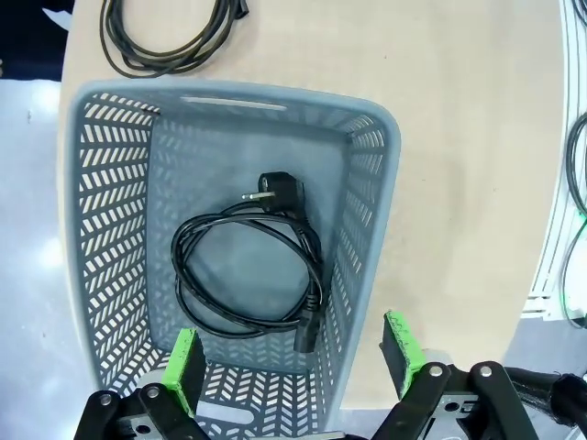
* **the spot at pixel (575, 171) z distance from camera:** 17 inches
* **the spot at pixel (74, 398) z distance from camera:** 59 inches
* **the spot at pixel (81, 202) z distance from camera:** 8 inches
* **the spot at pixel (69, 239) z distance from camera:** 8 inches
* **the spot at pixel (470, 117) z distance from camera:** 12 inches
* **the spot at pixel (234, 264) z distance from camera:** 13 inches
